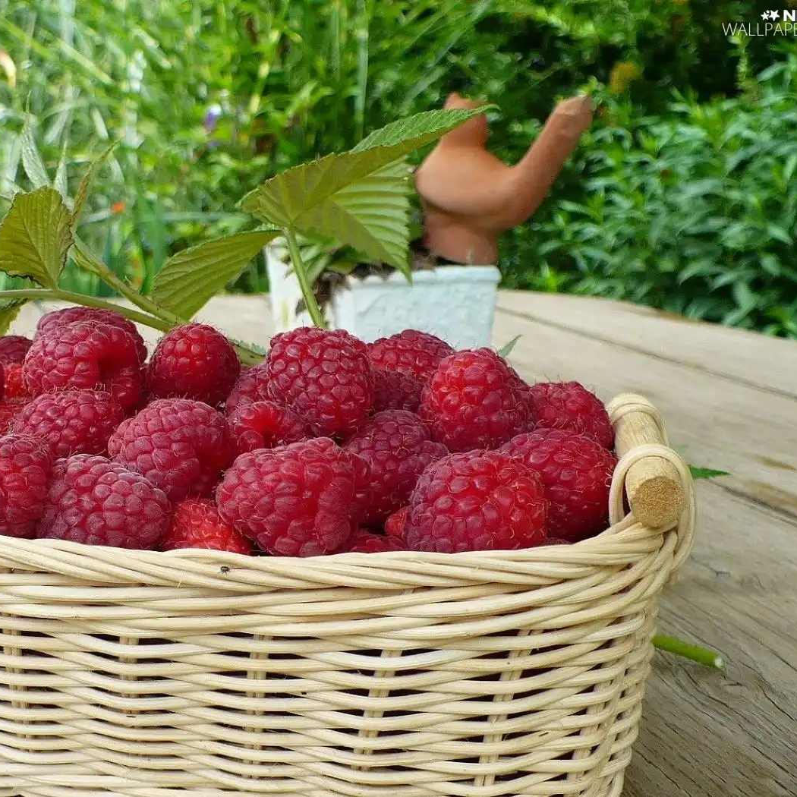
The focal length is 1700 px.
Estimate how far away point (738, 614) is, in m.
0.398
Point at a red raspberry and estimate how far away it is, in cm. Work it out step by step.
Location: (475, 505)
Edge pixels: (409, 513), (544, 498)
Span in pixels = √((544 - 409)² + (513 - 498)²) = 136 px
True span ≈ 2.4 cm
Distance = focal length × true span / span in pixels = 1700 × 2.4 / 136 = 30.0 cm
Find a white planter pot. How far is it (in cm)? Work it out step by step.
Location: (395, 302)
Edge pixels: (272, 292), (492, 307)
Span in pixels = √((492 - 272)² + (307 - 292)²) = 221 px
True span ≈ 7.5 cm
Distance = focal length × true span / span in pixels = 1700 × 7.5 / 221 = 57.7 cm
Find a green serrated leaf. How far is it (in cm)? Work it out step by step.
Location: (345, 167)
Edge pixels: (253, 213), (491, 106)
Span in pixels = √((491 - 253)² + (213 - 106)²) = 261 px
True span ≈ 5.5 cm
Distance = focal length × true span / span in pixels = 1700 × 5.5 / 261 = 35.8 cm
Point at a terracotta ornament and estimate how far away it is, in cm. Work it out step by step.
Location: (489, 181)
Edge pixels: (424, 241), (589, 99)
Span in pixels = √((589 - 424)² + (241 - 99)²) = 218 px
True span ≈ 7.5 cm
Distance = focal length × true span / span in pixels = 1700 × 7.5 / 218 = 58.5 cm
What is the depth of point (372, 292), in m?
0.581
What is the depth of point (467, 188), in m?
0.583
